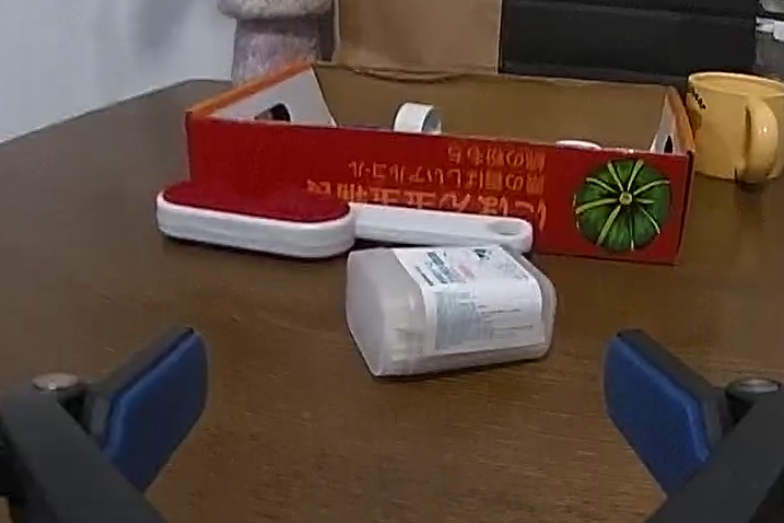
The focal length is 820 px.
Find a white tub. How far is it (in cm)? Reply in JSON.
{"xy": [447, 306], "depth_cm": 35.5}
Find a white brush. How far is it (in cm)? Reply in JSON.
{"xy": [260, 221], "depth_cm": 47.7}
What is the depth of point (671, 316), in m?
0.413
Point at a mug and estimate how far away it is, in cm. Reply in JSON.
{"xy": [734, 120], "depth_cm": 63.8}
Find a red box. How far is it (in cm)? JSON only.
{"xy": [437, 197], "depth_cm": 50.2}
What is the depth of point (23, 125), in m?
1.231
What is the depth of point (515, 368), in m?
0.366
